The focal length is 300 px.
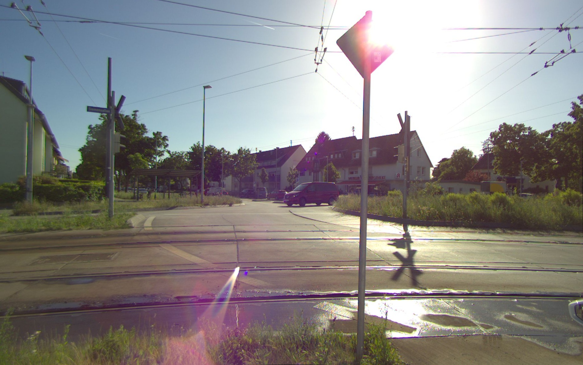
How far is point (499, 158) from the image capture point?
4205 cm

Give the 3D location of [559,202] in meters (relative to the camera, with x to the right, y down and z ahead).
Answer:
(11.00, 0.70, 12.37)

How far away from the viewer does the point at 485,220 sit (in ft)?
38.3

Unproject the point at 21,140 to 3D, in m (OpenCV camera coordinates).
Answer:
(-20.19, -3.18, 22.16)

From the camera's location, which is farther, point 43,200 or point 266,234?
point 43,200

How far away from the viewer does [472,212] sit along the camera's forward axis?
485 inches

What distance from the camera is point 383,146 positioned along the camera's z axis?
162 feet

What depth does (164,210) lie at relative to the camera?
15.5 m

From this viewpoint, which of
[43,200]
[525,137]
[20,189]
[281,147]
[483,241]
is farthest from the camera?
[281,147]

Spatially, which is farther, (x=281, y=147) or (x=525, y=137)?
(x=281, y=147)

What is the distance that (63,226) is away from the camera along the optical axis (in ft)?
30.7

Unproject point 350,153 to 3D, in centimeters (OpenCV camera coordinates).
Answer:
(1030, -539, 5437)

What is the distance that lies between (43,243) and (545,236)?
44.7 ft

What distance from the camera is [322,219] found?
40.0 ft

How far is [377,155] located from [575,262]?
43.3 m

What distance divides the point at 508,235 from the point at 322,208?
9140 millimetres

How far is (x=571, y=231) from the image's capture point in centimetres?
574

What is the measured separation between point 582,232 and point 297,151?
228 ft

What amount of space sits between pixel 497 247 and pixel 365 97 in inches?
267

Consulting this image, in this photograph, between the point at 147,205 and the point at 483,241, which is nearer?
the point at 483,241

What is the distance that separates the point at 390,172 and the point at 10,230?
43946 mm

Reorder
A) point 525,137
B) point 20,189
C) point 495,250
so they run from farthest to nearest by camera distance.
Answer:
point 525,137 → point 20,189 → point 495,250

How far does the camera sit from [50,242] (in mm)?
7028
